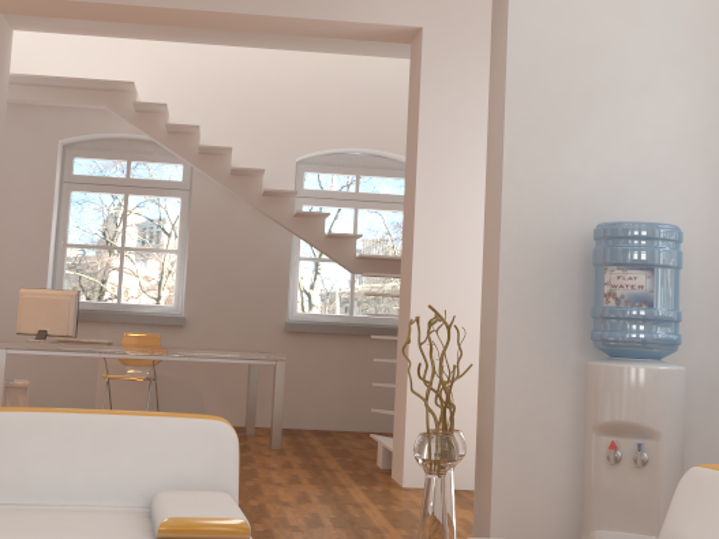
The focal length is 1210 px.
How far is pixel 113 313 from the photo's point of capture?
11868mm

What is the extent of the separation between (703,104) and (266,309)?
6.69 meters

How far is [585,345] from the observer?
547 cm

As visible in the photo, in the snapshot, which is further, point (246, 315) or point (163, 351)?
point (246, 315)

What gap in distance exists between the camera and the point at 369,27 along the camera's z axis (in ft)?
26.4

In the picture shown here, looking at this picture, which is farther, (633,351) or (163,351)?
(163,351)

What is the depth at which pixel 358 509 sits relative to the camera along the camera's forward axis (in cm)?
677

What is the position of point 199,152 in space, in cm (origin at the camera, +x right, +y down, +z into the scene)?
(-144, -106, 1087)

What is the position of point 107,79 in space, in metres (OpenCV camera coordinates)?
(-2.22, -1.66, 10.49)

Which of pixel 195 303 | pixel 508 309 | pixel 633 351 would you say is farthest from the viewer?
pixel 195 303

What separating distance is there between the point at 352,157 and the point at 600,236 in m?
7.17

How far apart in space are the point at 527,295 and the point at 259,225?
6.52 m

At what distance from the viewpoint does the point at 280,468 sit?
844 centimetres

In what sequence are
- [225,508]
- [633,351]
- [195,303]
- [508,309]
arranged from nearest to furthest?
[225,508] → [633,351] → [508,309] → [195,303]

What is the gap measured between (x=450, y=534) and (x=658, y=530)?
3.30 ft

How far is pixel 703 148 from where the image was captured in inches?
220

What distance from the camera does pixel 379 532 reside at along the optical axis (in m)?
6.04

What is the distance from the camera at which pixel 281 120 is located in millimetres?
11784

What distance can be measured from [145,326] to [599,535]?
7157 millimetres

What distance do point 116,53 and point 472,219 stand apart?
16.9ft

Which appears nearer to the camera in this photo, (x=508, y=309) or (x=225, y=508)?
(x=225, y=508)

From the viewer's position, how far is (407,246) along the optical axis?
8.13 m

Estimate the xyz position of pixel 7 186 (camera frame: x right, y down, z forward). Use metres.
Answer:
(-3.36, -0.79, 11.45)
